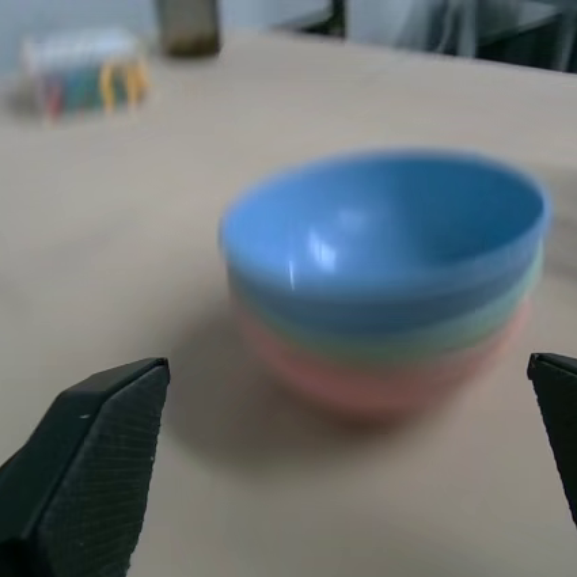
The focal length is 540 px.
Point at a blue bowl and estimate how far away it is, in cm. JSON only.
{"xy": [308, 240], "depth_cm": 27.4}
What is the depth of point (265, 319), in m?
0.205
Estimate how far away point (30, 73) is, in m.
0.540
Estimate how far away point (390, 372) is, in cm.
19.8
